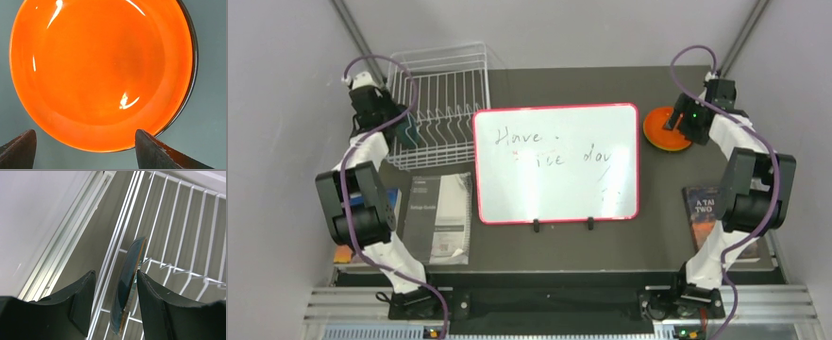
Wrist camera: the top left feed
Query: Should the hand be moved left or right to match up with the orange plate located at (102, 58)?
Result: right
